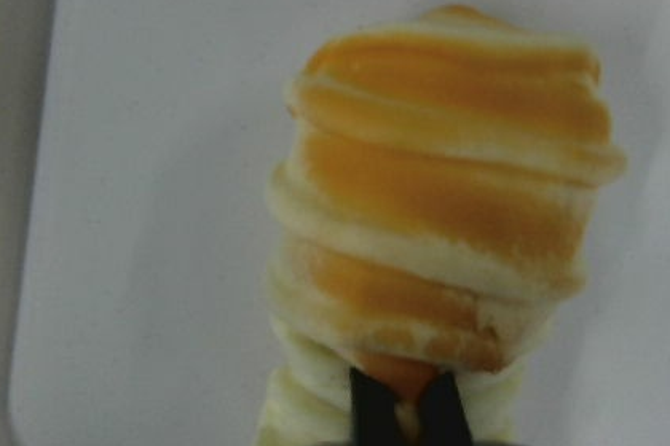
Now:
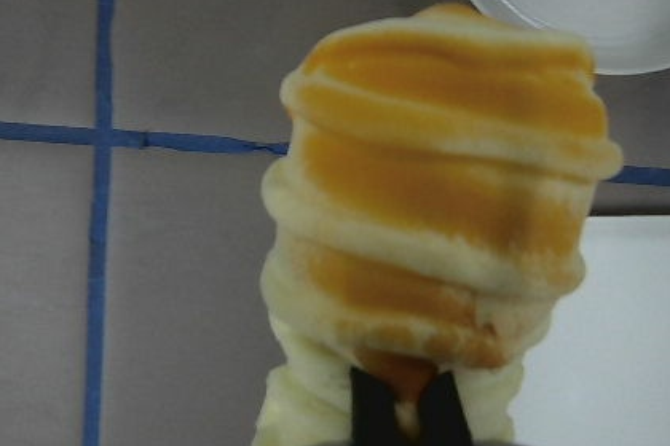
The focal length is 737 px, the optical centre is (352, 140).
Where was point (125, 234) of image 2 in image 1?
out of view
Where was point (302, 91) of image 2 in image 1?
moved
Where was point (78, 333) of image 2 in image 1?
out of view
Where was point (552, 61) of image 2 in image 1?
moved
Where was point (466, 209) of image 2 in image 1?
moved
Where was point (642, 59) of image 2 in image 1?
out of view
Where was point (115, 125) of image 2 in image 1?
out of view
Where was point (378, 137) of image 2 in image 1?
moved
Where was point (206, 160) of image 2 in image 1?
out of view
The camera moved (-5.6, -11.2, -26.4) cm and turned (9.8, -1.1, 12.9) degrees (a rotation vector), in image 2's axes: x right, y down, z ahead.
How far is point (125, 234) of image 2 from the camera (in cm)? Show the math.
In image 1: out of view, so can't triangulate
Depth ≈ 43.4 cm
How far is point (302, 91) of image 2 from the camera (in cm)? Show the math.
In image 1: it moved, so can't triangulate
Depth ≈ 14.4 cm
